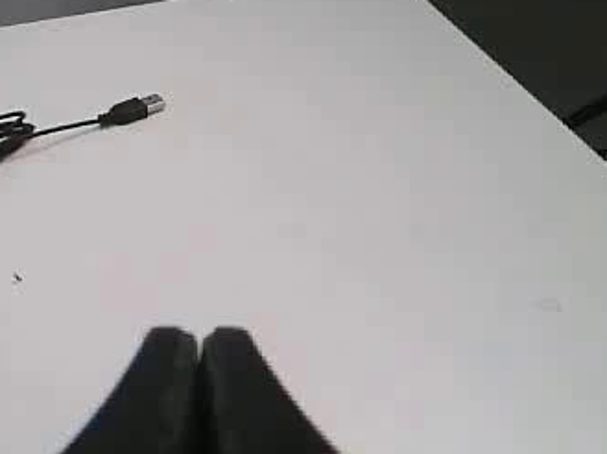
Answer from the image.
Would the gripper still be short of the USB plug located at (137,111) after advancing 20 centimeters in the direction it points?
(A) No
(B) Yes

B

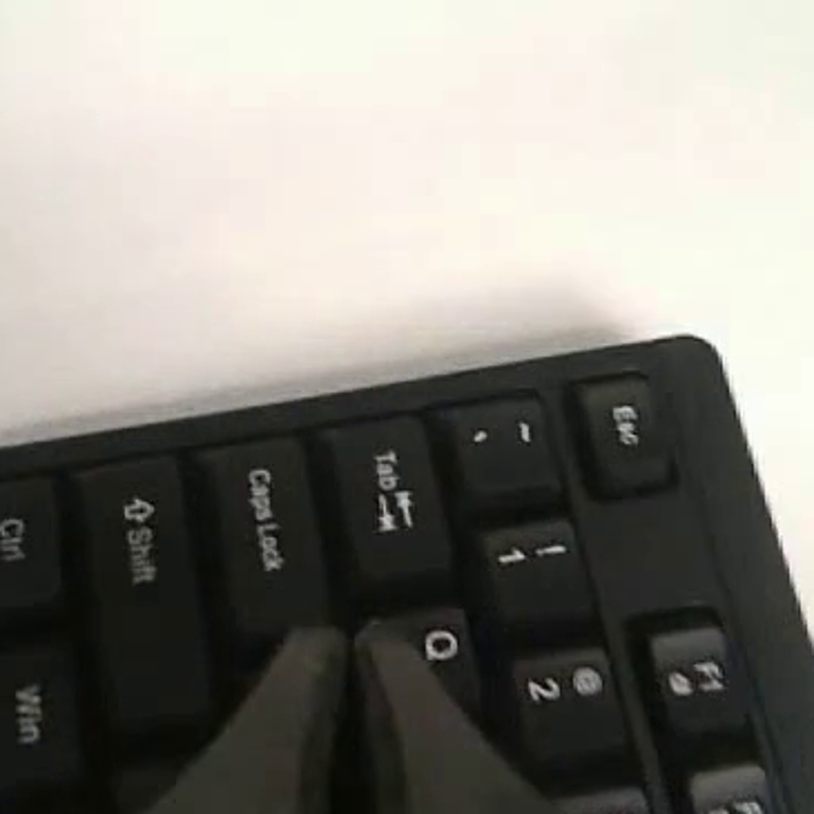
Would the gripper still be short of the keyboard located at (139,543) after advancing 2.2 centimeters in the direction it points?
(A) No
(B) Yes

B

